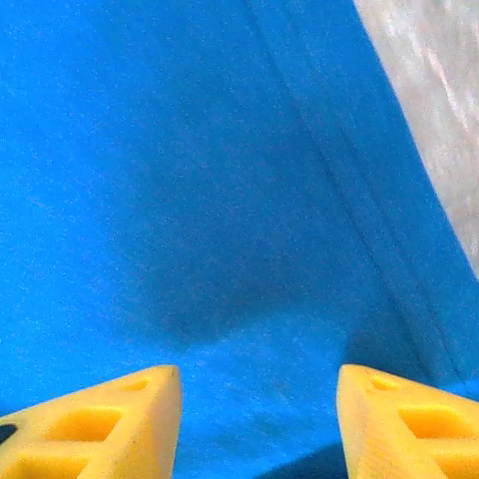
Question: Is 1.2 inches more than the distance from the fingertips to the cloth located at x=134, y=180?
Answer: no

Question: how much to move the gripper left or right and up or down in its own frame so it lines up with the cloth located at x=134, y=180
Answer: left: 1.2 inches, up: 1.7 inches

